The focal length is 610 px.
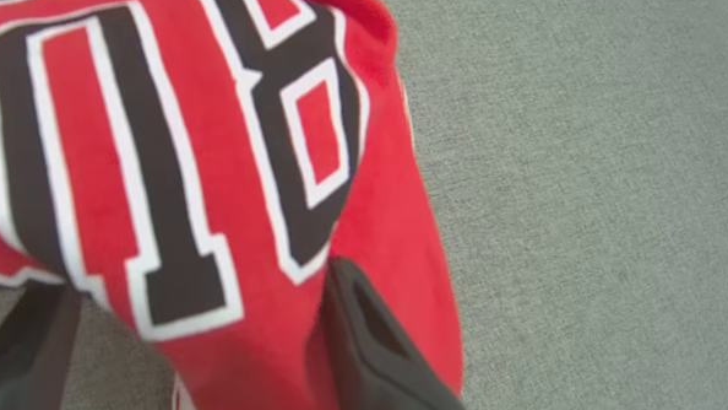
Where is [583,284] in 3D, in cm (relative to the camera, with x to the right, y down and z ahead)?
(9.1, 3.4, 28.0)

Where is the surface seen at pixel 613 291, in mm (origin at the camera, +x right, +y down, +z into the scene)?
(106, 38, 290)

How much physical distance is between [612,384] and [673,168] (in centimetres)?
13.5

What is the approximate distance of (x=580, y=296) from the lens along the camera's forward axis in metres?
0.276

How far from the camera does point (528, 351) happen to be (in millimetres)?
250

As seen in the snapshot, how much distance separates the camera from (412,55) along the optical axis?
273mm

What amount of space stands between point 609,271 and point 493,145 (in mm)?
76

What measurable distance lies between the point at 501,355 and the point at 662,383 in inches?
3.60

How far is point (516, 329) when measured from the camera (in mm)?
249

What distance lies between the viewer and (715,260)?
1.120 ft

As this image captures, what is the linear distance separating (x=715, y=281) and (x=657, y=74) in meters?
0.120

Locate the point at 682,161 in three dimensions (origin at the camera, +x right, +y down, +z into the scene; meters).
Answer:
(0.163, -0.022, 0.357)

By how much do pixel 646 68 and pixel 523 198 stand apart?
0.150 metres

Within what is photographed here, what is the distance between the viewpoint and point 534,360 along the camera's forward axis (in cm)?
25.0

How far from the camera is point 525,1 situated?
33.5 cm

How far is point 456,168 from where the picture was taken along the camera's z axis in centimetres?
26.2

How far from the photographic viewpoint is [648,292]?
303 mm
